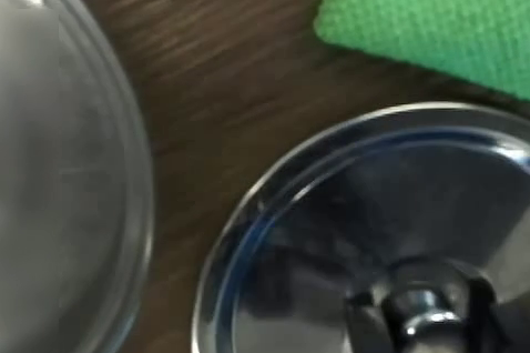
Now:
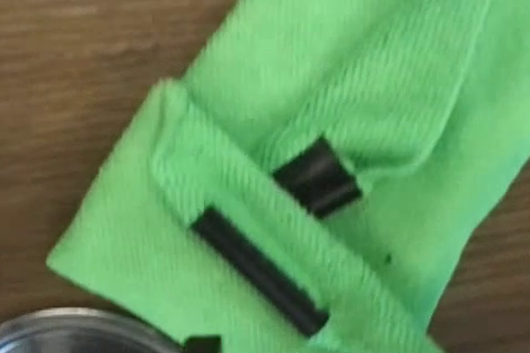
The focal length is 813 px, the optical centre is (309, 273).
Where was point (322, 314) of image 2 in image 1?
out of view
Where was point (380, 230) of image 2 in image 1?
out of view
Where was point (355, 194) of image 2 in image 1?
out of view
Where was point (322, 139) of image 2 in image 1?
out of view
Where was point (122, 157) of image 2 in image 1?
out of view
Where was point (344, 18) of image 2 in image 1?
out of view
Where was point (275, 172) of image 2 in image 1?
out of view
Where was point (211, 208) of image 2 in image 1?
out of view
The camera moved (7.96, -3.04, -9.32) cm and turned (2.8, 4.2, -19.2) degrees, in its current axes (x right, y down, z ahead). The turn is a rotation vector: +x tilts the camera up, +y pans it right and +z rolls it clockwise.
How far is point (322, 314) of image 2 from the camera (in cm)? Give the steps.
Same point in image 1: out of view, so can't triangulate
Depth by eye ≈ 22.8 cm
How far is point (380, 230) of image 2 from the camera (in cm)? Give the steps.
Same point in image 1: out of view, so can't triangulate
Depth by eye ≈ 23.6 cm
